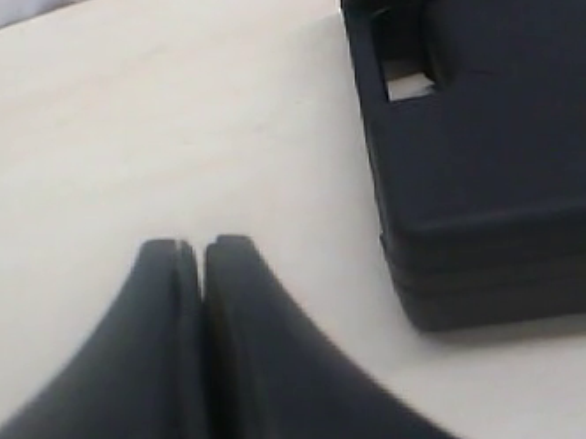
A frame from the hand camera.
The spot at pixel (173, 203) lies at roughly 43.5 cm from the camera.
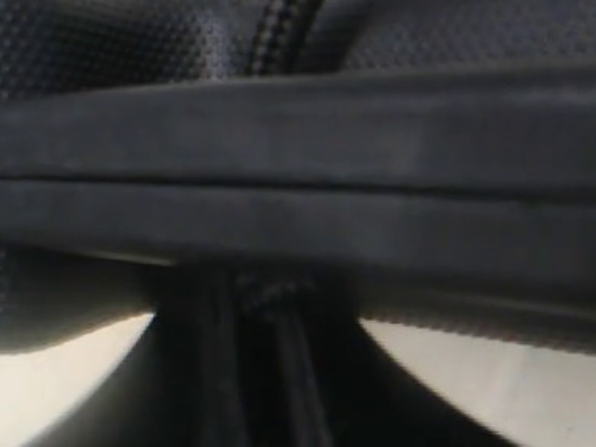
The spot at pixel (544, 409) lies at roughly 26.9 cm from the camera.
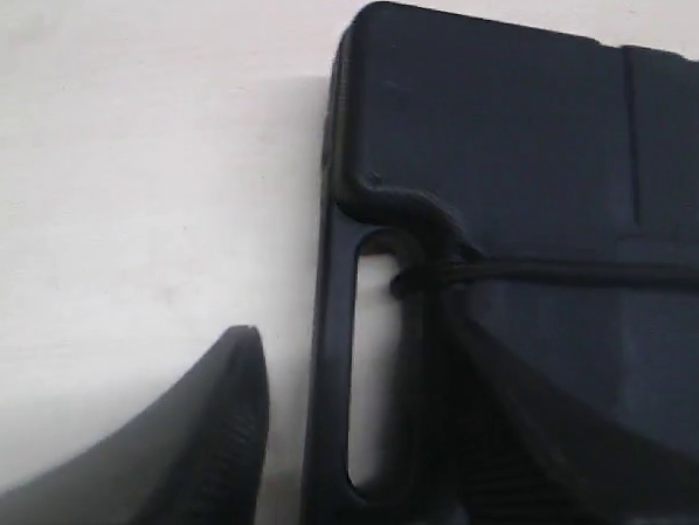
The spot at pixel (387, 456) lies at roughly 23.4 cm from the camera.
